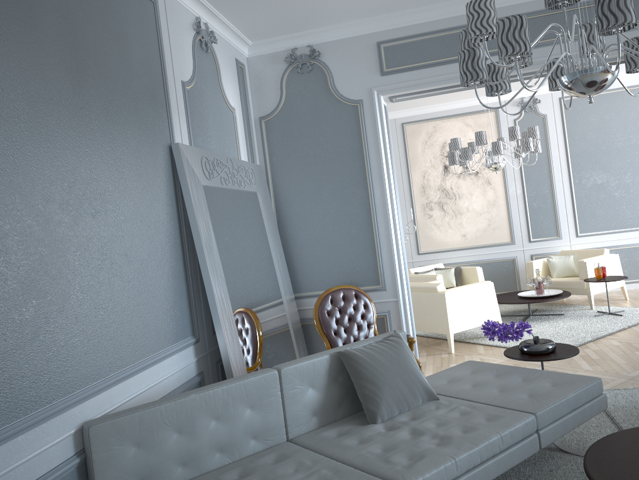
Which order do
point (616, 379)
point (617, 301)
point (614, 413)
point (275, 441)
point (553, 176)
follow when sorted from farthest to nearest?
point (553, 176)
point (617, 301)
point (616, 379)
point (614, 413)
point (275, 441)

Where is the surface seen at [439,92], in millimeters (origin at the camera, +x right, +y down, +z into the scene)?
(920, -1132, 4261)

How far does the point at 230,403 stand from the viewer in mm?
2268

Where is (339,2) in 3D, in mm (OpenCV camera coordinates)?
(136, -1588, 3694)

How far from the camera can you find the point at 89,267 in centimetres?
213

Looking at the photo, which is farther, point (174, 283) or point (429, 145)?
point (429, 145)

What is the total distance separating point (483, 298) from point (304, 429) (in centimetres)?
330

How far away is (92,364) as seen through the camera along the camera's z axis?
2.09m

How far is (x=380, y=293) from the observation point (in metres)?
4.19

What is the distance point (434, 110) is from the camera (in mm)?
7578

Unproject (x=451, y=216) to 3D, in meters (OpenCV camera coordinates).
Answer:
(1.80, -0.32, 7.60)

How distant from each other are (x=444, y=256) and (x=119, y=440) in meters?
6.17

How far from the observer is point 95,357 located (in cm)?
211

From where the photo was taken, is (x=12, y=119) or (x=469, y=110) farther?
(x=469, y=110)

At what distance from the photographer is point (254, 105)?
4346 mm

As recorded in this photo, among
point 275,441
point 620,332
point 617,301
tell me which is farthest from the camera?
point 617,301

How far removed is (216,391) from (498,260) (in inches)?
235

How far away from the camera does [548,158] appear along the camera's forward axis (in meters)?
7.31

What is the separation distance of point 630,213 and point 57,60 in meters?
7.08

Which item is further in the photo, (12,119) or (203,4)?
(203,4)

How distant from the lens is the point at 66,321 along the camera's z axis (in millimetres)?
1972

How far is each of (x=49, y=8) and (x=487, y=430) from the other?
235 centimetres

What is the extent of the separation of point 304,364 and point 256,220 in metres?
1.57
